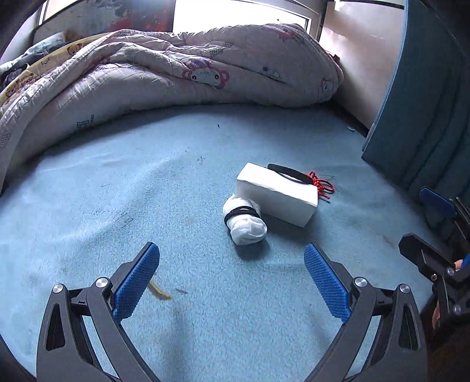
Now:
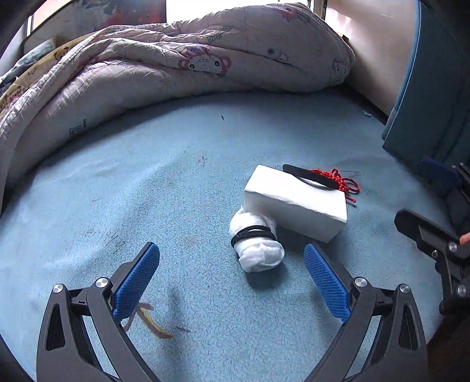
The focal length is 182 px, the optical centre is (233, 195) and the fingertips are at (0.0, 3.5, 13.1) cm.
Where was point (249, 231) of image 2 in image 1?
[239, 209]
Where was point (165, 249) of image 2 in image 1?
[168, 225]
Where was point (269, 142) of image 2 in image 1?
[258, 148]
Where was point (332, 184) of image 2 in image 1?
[307, 180]
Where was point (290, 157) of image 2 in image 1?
[275, 159]
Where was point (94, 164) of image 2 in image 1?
[101, 156]
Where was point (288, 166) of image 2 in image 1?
[272, 165]
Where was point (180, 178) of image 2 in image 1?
[181, 172]
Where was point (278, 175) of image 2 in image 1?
[264, 171]
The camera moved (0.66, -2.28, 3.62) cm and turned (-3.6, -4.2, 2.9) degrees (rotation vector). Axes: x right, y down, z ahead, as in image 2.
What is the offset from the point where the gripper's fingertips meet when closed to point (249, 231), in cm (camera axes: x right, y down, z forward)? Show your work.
Same point in image 1: (239, 209)
Lens distortion: small
Without the rotation = (239, 209) rotated by (3.6, 4.2, -2.9) degrees = (253, 197)
Shift in y = 197 - 231 = -34 px
Pixels from centre = 197 - 195 = 2 px
Depth = (focal length * move down - pixels from centre * move ahead) / shift = (182 * (-2.28) - 2 * 3.62) / (-34) = (-414.96 - 7.24) / (-34) = -422.2 / (-34) = 12.4 cm
Right of the camera = (x - centre x) * depth / focal length = (249 - 233) * 12.4 / 182 = 1.1 cm
Down from the camera = (y - centre y) * depth / focal length = (231 - 195) * 12.4 / 182 = 2.5 cm
From the fingertips = (right, down, depth) - fingertips = (1.1, 2.5, 12.4) - (0.0, 3.5, 13.1) = (1.1, -1.0, -0.7) cm
Between the fingers? maybe
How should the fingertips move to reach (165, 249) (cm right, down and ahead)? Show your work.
Same point in image 1: (168, 225)
Lens distortion: too large to triangulate
Estimated depth ≈ 13.6 cm
Right of the camera ≈ -5.5 cm
Down from the camera ≈ 4.4 cm
From the fingertips = (right, down, depth) - fingertips = (-5.5, 4.4, 13.6) - (0.0, 3.5, 13.1) = (-5.5, 0.9, 0.5) cm
Between the fingers? no
